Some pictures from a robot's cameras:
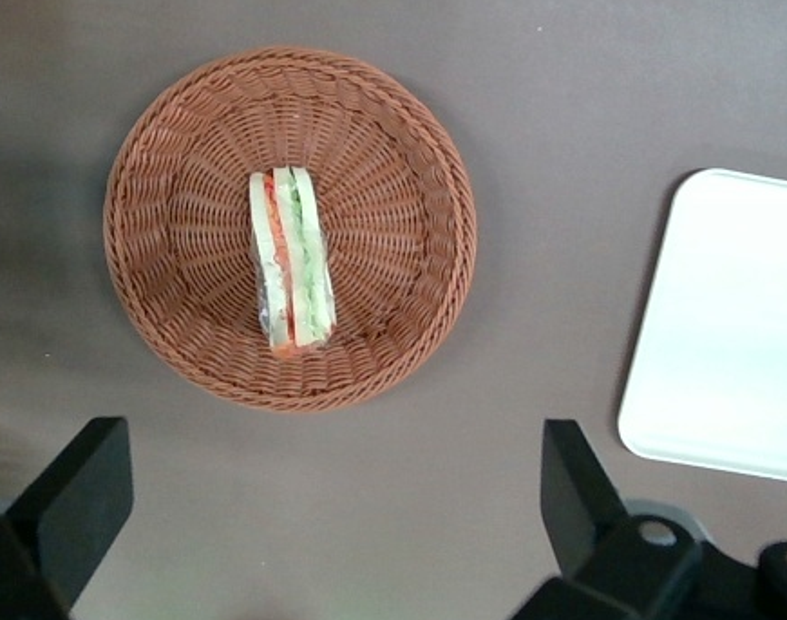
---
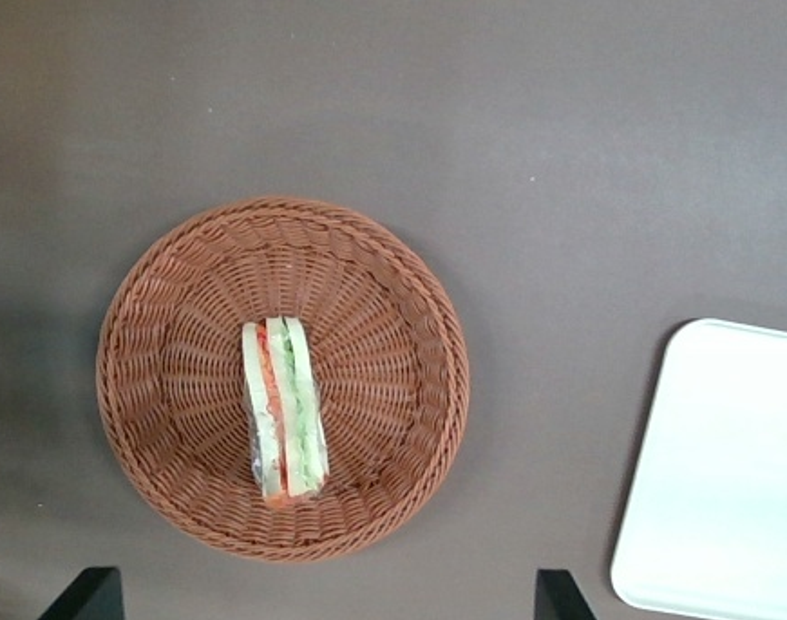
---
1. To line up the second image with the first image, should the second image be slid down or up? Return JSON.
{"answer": "up"}
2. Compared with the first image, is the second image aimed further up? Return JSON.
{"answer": "yes"}
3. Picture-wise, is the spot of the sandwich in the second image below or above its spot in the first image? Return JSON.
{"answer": "below"}
